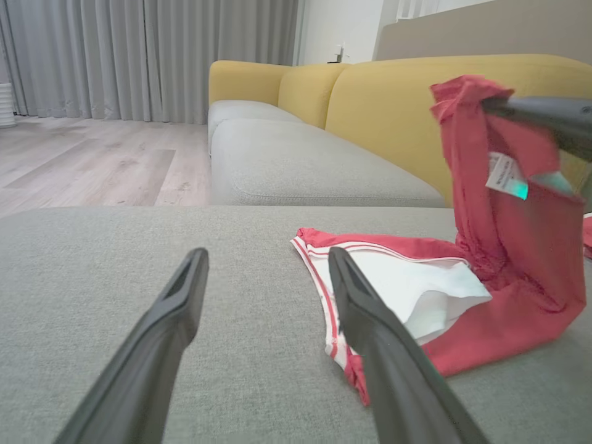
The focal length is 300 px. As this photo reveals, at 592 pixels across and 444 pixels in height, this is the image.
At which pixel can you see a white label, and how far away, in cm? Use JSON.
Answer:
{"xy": [503, 174], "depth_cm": 25.6}

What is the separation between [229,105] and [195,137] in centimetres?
81.5

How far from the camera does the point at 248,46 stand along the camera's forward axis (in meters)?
3.303

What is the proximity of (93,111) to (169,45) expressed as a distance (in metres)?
1.089

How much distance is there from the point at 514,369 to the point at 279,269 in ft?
0.675

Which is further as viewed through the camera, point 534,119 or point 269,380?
point 534,119

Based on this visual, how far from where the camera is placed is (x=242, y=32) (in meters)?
3.230

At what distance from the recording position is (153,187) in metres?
1.511

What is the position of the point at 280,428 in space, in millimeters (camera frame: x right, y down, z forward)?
(-9, 122, 170)

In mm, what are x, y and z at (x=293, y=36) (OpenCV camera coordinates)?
(-30, -2055, 3394)

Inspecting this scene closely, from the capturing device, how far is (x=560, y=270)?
262 mm

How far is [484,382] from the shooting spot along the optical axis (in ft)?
0.721

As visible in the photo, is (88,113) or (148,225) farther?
(88,113)

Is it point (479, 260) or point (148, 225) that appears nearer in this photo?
point (479, 260)

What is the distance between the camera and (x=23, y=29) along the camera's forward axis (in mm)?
2630

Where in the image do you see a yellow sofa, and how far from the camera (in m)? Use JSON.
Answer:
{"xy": [385, 98], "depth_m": 1.143}

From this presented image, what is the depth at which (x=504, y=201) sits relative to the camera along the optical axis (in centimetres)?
26.8

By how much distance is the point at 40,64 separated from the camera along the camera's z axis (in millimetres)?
2787

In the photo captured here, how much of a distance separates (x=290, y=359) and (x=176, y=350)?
0.157 metres
